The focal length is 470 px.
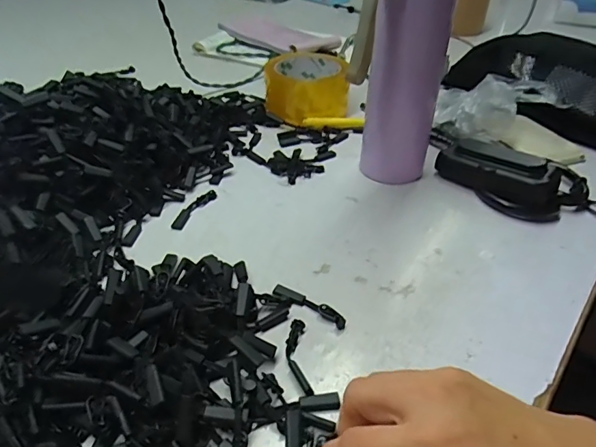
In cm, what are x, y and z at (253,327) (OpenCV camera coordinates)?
(-3.0, 7.0, 31.6)

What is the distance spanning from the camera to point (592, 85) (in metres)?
0.506

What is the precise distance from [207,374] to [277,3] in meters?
0.904

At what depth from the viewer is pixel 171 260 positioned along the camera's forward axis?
1.200 ft

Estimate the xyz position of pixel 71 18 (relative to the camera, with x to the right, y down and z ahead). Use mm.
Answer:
(-546, -495, 1126)

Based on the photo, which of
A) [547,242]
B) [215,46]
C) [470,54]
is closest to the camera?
[547,242]

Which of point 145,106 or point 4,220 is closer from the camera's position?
point 4,220

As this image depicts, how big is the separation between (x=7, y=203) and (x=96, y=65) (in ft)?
3.190

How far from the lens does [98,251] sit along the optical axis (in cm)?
37.0

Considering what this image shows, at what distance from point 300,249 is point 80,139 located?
217 millimetres

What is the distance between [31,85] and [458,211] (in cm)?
118.3

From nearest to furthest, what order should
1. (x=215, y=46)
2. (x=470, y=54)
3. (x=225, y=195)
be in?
1. (x=225, y=195)
2. (x=470, y=54)
3. (x=215, y=46)

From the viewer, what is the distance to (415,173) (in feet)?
1.546

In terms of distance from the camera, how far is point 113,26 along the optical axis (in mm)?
1123

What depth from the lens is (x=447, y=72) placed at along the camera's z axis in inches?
25.39

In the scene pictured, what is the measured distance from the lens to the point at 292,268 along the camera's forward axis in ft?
1.189

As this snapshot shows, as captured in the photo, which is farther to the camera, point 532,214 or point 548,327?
point 532,214

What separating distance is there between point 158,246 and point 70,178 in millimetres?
97

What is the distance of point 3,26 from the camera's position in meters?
1.136

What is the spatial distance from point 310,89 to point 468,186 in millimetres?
219

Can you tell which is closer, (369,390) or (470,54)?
(369,390)

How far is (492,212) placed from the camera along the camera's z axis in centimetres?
42.5

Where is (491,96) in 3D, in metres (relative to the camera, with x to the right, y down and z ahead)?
(0.201, -0.132, 0.485)
